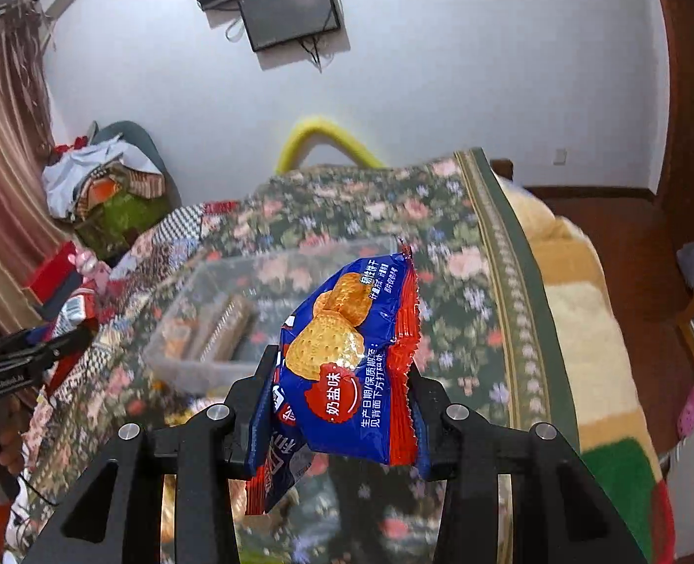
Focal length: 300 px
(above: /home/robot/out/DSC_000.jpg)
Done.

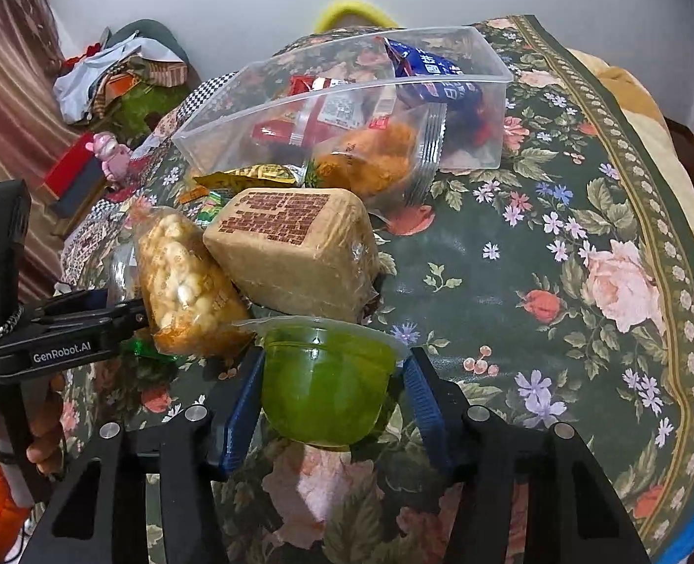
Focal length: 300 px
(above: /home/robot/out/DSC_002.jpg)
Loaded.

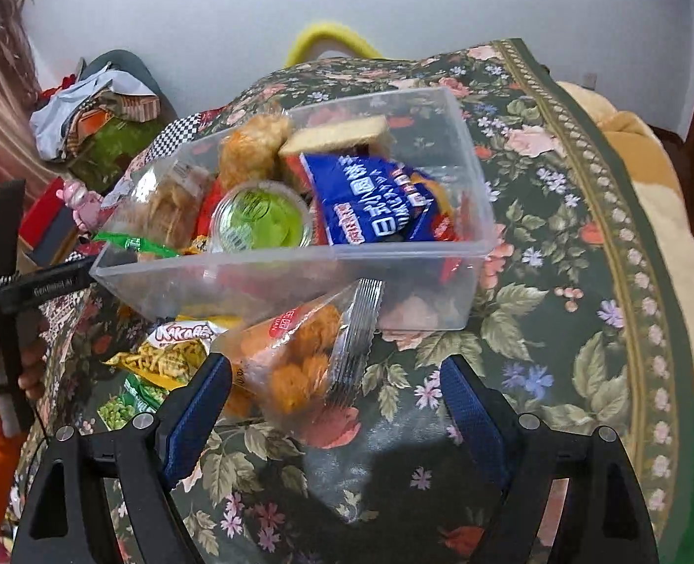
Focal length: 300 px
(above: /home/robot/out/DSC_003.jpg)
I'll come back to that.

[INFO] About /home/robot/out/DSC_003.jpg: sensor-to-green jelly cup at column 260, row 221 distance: 0.165m
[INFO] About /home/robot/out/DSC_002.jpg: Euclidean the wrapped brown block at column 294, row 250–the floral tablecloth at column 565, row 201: 0.162m
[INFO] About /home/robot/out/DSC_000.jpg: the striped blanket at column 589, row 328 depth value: 0.246m
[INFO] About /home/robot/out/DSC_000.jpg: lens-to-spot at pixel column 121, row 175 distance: 1.155m
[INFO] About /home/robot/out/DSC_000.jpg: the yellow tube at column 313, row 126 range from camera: 1.273m
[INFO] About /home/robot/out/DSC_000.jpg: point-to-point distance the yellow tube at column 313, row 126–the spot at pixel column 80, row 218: 1.275m
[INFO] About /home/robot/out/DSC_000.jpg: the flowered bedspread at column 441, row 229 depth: 0.412m
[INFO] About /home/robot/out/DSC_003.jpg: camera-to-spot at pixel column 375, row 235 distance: 0.133m
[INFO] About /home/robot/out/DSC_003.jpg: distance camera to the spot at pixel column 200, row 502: 0.121m
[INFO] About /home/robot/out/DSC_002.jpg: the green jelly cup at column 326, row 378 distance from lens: 0.090m
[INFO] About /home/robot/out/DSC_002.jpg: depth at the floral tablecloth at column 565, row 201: 0.147m
